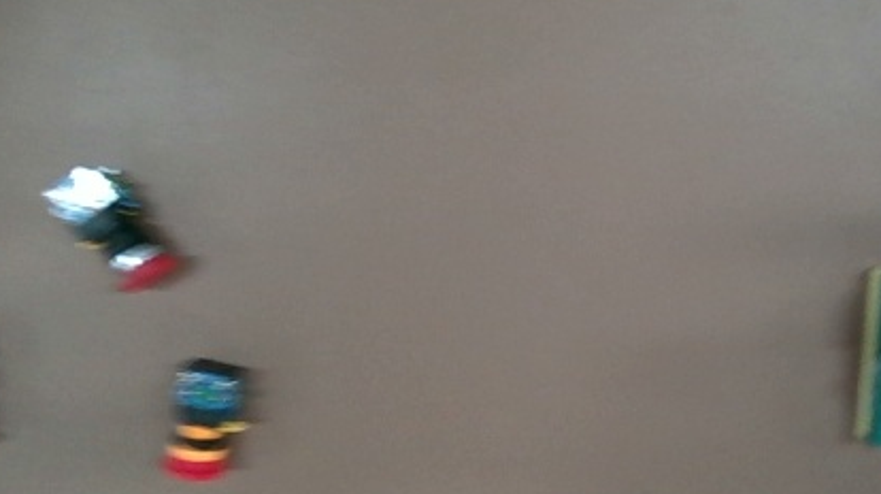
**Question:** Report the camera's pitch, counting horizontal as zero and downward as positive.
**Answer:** approximately 82°

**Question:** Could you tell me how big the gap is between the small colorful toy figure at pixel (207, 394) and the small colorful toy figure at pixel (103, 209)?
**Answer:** approximately 5.4 cm

